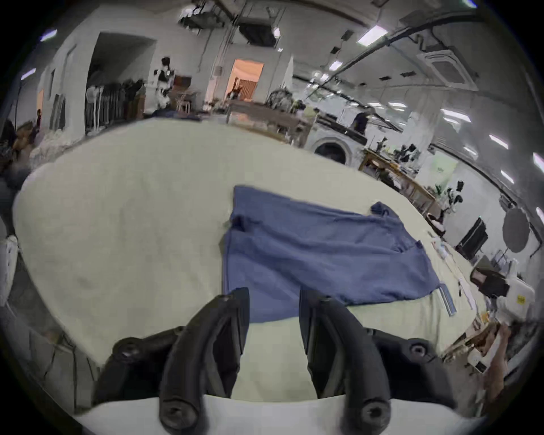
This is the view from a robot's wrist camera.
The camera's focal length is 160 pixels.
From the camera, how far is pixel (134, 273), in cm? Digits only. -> 15
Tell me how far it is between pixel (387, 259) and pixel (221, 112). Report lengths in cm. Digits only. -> 397
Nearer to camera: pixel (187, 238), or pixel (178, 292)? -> pixel (178, 292)
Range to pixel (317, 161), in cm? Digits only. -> 86
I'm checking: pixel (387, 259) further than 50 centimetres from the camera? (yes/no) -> No.
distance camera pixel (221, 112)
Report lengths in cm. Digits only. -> 305
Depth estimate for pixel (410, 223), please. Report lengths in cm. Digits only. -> 65
